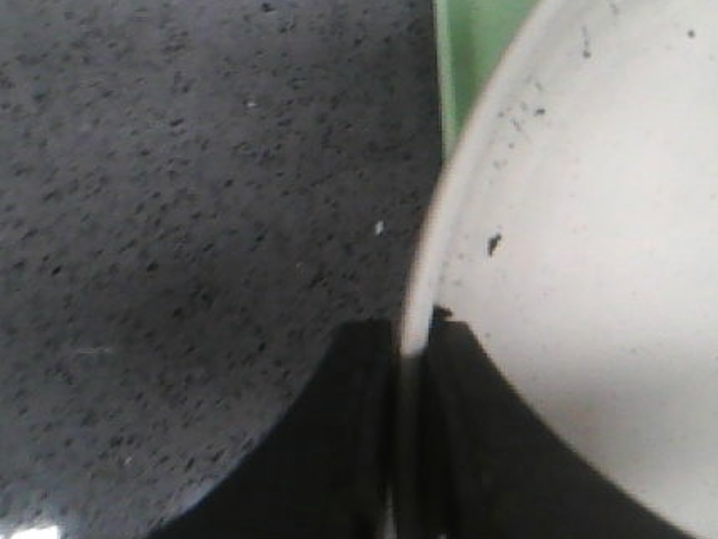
Question: How far into the scene is the point at <400, 434>, counting from the camera?
Answer: Approx. 0.116 m.

Question: How far into the scene is the point at <394, 382>, counting from the camera?
Answer: Approx. 0.113 m.

Question: How far into the scene is the point at <651, 432>, counting from the camera?
Answer: Approx. 0.174 m.

Question: How far into the scene is the point at <41, 196>, counting from the camera?
Answer: Approx. 0.237 m.

Question: How far into the scene is the point at <670, 354>, counting from the camera?
Answer: Approx. 0.174 m.

Question: How far into the scene is the point at <539, 265>, counting from the camera?
Answer: Approx. 0.155 m.

Question: distance camera the point at <591, 159>
Answer: Approx. 0.158 m.

Question: dist the point at <591, 159> to the point at <651, 432>?
Answer: Approx. 0.060 m.

